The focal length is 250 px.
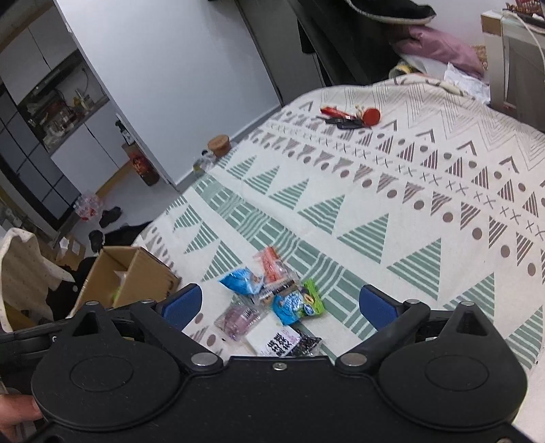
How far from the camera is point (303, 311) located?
273 millimetres

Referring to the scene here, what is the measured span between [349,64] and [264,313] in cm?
64.5

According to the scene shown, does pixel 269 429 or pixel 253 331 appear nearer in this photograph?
pixel 269 429

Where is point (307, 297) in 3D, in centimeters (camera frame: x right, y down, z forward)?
(3.1, 8.3, 27.8)

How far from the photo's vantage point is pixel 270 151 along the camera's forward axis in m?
0.553

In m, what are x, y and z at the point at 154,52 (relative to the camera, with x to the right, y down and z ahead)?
(-0.690, -0.942, 1.041)

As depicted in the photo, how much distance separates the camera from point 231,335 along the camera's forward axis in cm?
29.5

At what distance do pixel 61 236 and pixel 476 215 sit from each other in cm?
336.9

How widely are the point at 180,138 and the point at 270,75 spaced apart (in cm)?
75.9

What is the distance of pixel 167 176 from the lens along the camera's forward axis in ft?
4.919

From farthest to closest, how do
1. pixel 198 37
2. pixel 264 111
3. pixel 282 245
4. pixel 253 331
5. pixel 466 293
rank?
pixel 264 111, pixel 198 37, pixel 282 245, pixel 253 331, pixel 466 293

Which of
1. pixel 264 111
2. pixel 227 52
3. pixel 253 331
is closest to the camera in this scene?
pixel 253 331

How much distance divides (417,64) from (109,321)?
78.4 cm

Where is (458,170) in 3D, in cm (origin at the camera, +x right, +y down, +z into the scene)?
(28.0, -8.4, 32.1)

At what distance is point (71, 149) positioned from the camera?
178.7 centimetres

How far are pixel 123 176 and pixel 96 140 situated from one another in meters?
0.484

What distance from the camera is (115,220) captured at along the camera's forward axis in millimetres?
1687

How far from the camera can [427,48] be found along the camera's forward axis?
480mm

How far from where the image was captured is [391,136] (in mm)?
430

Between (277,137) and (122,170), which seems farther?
(122,170)

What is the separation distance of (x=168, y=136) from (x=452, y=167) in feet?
4.704

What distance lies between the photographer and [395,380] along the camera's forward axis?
1.77 inches

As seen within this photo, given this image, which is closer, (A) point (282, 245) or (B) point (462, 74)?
(A) point (282, 245)
